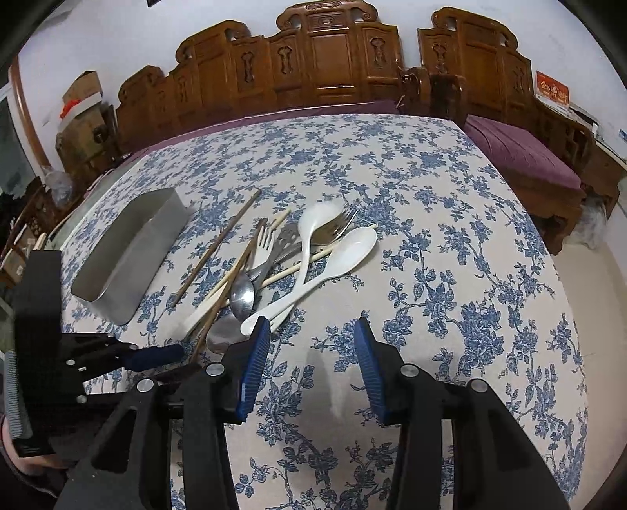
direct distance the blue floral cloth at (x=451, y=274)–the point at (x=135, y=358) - 293 millimetres
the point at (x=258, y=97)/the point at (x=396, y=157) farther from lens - the point at (x=258, y=97)
